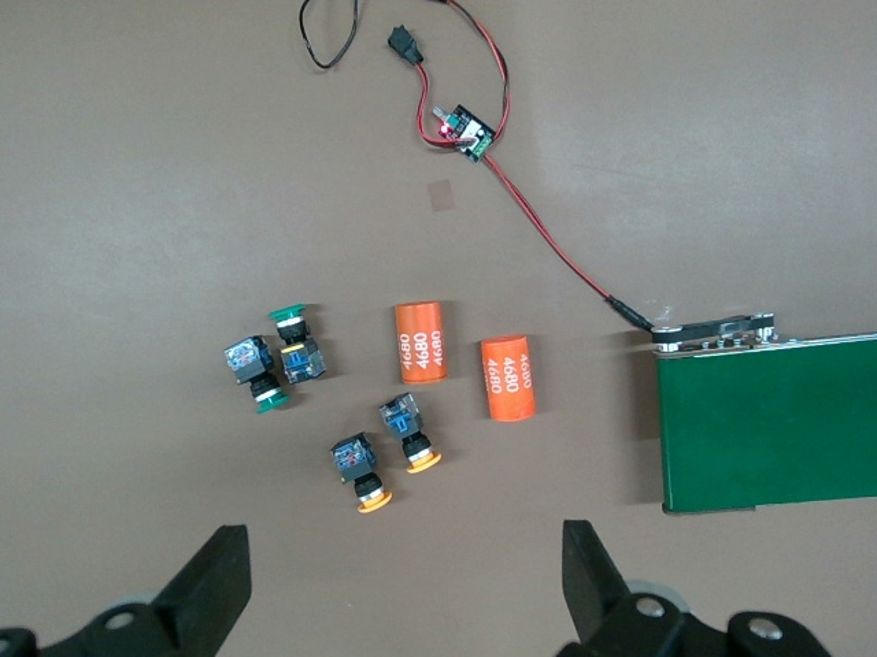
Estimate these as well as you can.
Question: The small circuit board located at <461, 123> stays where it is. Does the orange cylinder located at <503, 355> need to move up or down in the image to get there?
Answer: up

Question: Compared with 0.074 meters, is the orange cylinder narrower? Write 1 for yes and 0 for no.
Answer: 1

